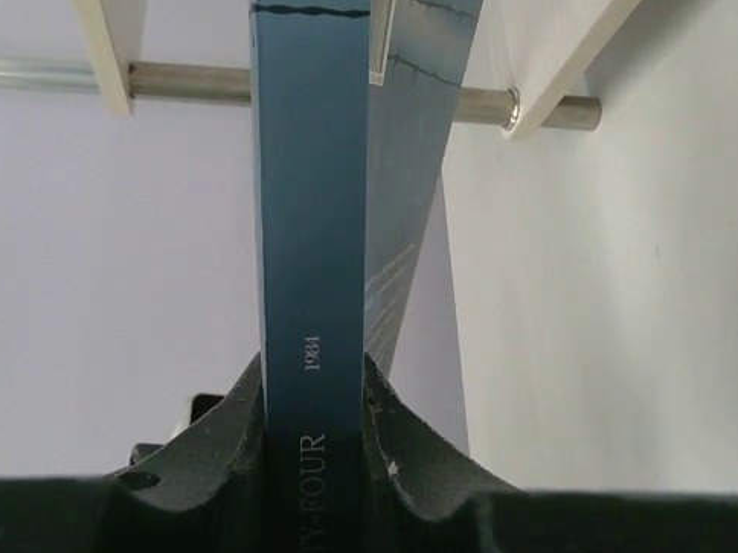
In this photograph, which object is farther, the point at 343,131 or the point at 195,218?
the point at 195,218

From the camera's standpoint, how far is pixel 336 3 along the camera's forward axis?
7.5 cm

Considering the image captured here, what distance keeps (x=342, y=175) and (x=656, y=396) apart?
35.5 cm

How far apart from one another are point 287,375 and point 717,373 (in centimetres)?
31.2

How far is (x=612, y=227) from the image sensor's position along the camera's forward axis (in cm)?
42.7

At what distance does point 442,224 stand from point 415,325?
0.154 m

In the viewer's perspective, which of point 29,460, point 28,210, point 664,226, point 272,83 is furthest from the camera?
point 28,210

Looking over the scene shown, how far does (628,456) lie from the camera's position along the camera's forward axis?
1.308 ft

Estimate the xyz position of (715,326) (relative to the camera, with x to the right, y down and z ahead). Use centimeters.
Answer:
(18.6, 2.7, 33.0)

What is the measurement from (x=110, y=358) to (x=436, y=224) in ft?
1.535

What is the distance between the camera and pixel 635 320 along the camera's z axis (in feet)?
1.302

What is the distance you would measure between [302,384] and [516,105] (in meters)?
0.387

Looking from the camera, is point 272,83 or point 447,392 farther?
point 447,392

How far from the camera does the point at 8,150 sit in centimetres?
76.0

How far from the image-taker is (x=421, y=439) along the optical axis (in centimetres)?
9.2

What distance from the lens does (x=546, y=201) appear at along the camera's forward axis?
0.517 m

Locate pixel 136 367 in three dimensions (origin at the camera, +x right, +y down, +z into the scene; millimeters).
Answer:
(-283, 111, 709)

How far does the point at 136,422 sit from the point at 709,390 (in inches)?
23.31

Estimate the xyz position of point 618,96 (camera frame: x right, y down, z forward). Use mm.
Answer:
(173, -125, 425)

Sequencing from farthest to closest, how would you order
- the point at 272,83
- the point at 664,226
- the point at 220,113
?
the point at 220,113 > the point at 664,226 > the point at 272,83

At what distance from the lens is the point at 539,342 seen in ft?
1.719

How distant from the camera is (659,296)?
1.230ft
